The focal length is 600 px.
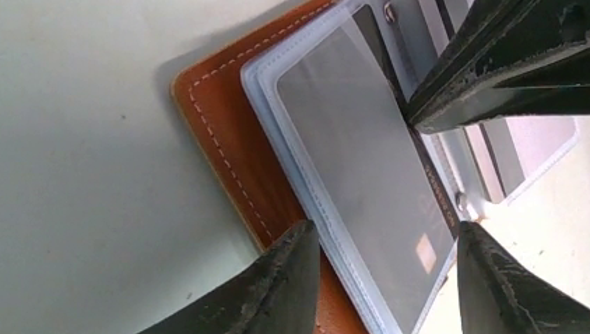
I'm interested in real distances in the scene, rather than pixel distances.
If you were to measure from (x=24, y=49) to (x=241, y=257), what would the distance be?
2.63 inches

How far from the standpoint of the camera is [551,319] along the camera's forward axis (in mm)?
81

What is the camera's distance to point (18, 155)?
122 mm

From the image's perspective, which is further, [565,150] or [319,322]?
[565,150]

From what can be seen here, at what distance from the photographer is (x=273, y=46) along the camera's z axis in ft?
0.491

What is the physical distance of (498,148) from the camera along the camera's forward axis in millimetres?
206

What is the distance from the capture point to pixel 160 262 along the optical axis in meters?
0.140

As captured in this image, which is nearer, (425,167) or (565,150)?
(425,167)

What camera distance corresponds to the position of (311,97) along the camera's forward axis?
0.500 feet

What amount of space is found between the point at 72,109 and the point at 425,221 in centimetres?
10.7

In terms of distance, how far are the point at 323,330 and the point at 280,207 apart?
3.7cm

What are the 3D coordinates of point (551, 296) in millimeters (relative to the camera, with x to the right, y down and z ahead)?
(41, 21, 92)

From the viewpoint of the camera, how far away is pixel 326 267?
0.535 ft

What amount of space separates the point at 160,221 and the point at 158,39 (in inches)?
1.60

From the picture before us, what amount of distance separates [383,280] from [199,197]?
5.7 cm

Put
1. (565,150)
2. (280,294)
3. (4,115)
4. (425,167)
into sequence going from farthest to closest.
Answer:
(565,150) > (425,167) > (4,115) > (280,294)

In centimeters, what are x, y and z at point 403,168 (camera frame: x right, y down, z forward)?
(3.3, 0.0, 17.9)

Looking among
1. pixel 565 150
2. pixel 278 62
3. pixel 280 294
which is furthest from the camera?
pixel 565 150

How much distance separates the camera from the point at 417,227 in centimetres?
18.3

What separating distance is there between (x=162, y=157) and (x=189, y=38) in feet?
0.093

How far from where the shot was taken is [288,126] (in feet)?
0.477

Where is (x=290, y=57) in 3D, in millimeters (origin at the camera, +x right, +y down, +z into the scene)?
(-1, -26, 148)
